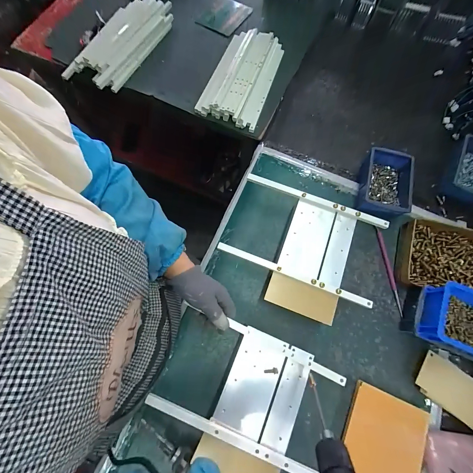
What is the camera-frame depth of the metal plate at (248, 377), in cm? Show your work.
Edge pixels: (272, 340), (236, 432)
Real span across the line of sight ≈ 16.0 cm
Span in the image = √((272 − 236)² + (432 − 340)²) = 99 px
Focal length ≈ 240 px
Depth = focal length × real span ÷ span in the image = 240 × 16.0 ÷ 99 = 38.8 cm
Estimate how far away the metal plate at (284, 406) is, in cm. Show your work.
Edge pixels: (299, 362), (273, 450)
Real span across the line of sight ≈ 14.6 cm
Span in the image = √((299 − 273)² + (450 − 362)²) = 92 px
Depth = focal length × real span ÷ span in the image = 240 × 14.6 ÷ 92 = 38.1 cm
